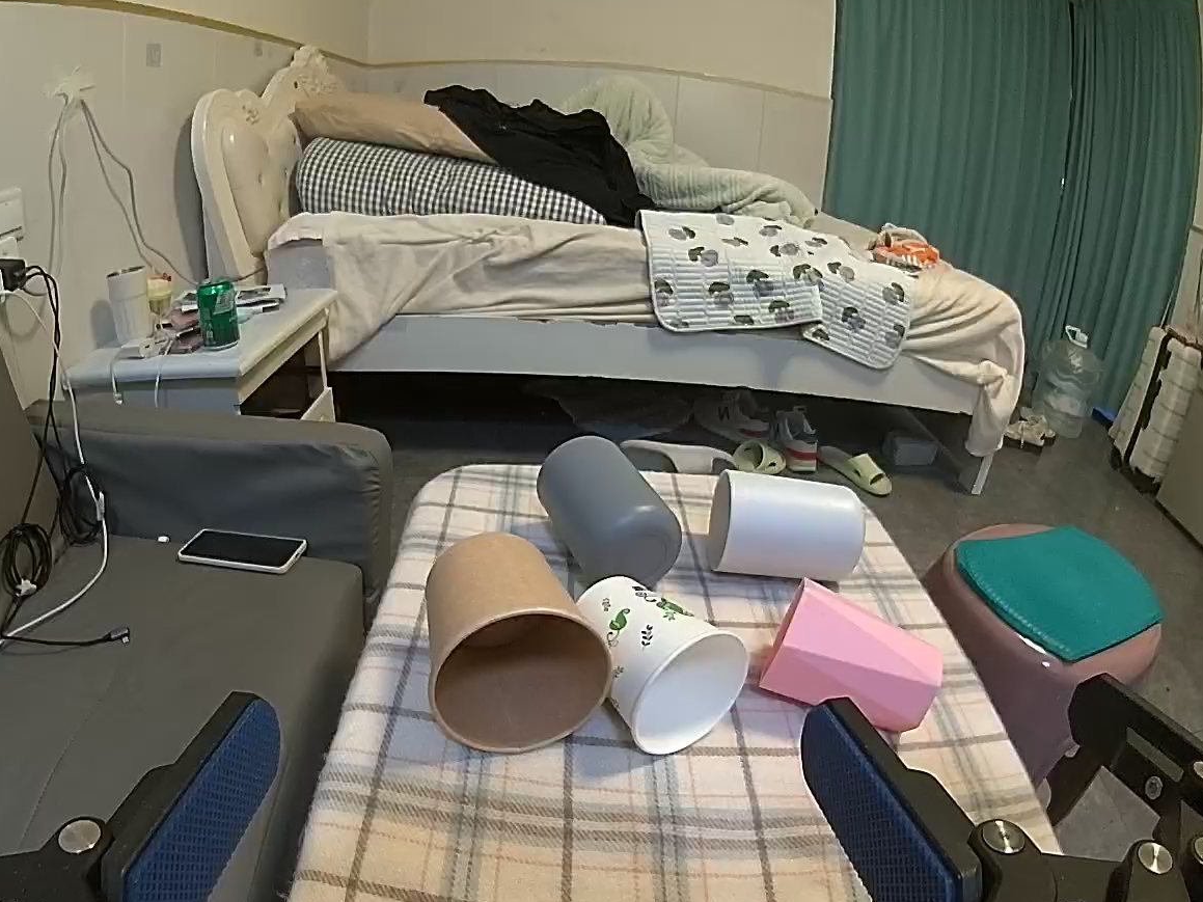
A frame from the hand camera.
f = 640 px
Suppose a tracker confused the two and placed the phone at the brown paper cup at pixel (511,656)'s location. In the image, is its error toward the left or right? Right
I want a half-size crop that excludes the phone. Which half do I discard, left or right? Left
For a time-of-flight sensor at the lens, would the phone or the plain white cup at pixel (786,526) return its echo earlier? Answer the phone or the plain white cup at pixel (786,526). The plain white cup
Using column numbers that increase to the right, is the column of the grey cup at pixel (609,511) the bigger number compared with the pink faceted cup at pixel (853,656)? No
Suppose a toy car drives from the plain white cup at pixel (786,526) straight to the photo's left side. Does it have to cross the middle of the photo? Yes
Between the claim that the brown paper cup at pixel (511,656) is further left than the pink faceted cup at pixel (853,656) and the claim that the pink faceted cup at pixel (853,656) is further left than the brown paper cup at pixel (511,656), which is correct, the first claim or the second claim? The first claim
